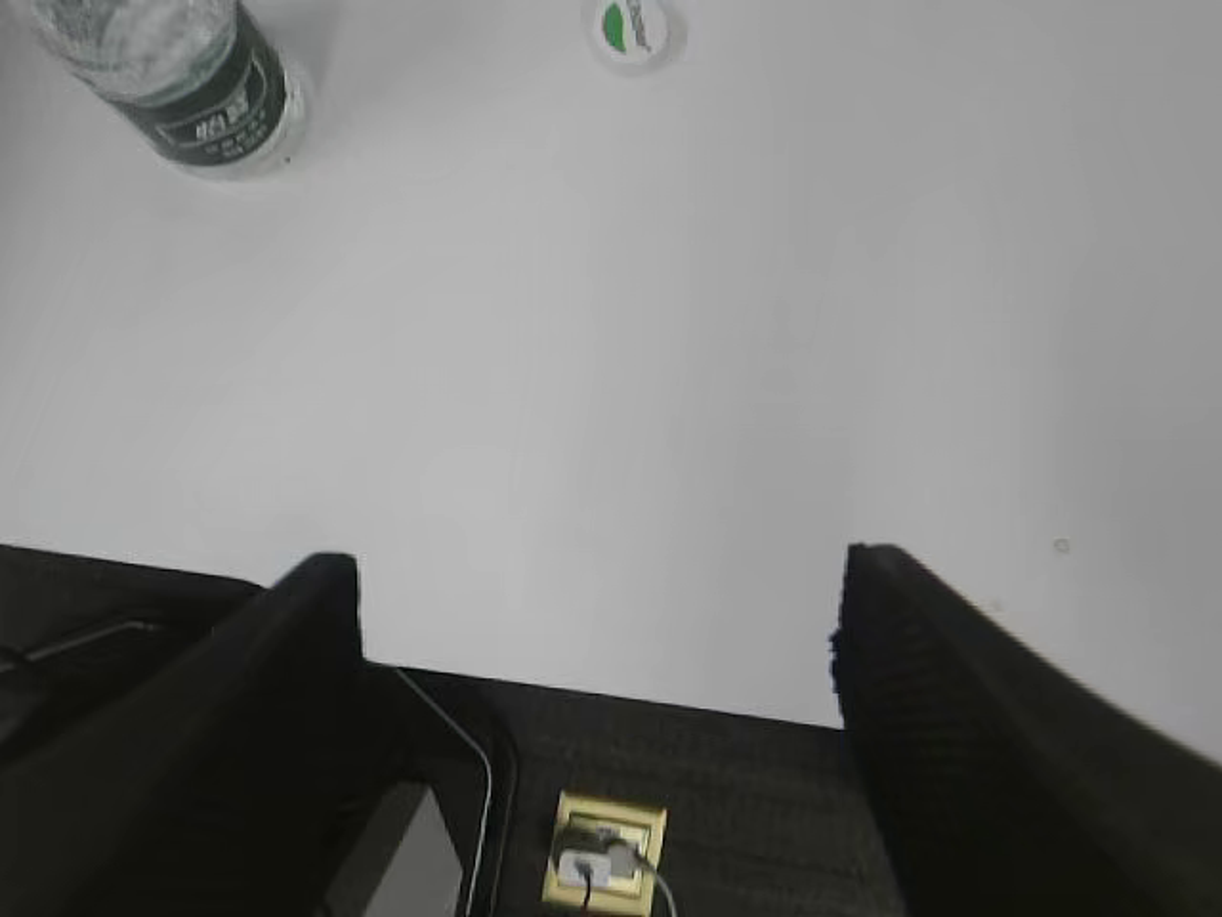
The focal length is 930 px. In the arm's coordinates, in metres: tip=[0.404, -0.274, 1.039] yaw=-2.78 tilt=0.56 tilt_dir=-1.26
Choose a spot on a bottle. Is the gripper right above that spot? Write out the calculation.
Bottle: pixel (188, 67)
Spot straight below the gripper: (574, 569)
Offset right in the image ≈ -0.123 m
Offset up in the image ≈ 0.161 m
Image right, in the arm's axes = (cos(yaw), sin(yaw)) = (cos(-2.78), sin(-2.78)) = (-0.935, -0.354)
Image up, in the arm's axes = (-sin(yaw), cos(yaw)) = (0.354, -0.935)
Move = offset right × image right + offset up × image up = -0.123 × (-0.935, -0.354) + 0.161 × (0.354, -0.935) = (0.172, -0.107) m
Goal = tip + move = (0.404, -0.274) + (0.172, -0.107) = (0.576, -0.381) m
Distance to move = √(0.172² + (-0.107)²) = 0.203 m
Lined up (within 0.02 m)? 0.203 ≥ 0.02, so no
